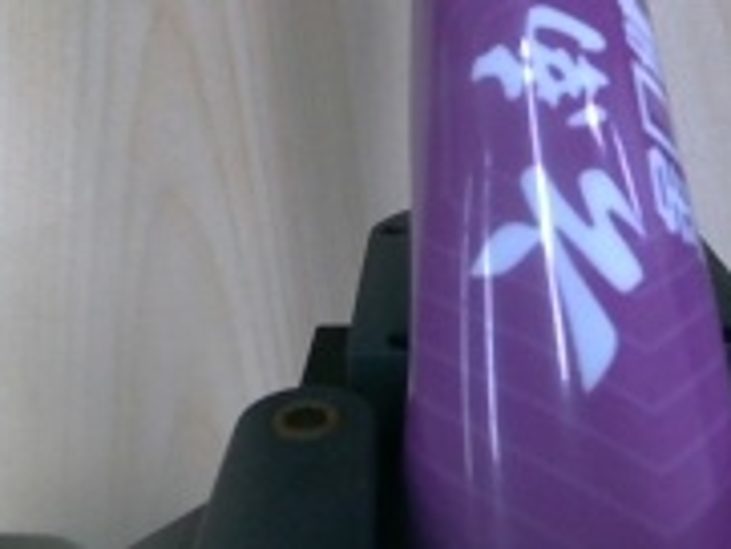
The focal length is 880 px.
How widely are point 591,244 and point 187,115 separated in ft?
0.41

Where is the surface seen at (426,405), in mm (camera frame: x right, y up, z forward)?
(5, -11, 75)

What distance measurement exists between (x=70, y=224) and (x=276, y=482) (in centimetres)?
12.2

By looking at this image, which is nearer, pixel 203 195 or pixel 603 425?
pixel 603 425

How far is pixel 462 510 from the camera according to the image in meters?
0.07

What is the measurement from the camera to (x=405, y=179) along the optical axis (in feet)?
0.57

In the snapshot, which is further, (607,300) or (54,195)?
(54,195)

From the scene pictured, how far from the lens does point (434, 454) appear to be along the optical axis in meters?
0.07

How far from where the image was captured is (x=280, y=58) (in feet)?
0.60

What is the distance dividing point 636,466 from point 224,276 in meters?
0.12

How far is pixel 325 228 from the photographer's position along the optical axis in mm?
174

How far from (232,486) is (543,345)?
26 mm

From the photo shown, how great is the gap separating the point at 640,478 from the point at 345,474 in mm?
22

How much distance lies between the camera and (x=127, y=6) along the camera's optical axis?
0.609 feet

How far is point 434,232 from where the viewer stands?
0.08m

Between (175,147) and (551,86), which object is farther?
(175,147)

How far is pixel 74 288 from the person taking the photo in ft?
0.57

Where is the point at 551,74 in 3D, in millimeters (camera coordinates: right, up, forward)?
(17, 18, 76)

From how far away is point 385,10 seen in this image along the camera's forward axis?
0.601ft

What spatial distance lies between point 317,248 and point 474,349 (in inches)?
4.04

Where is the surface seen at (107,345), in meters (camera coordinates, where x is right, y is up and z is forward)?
(-0.048, -0.013, 0.171)
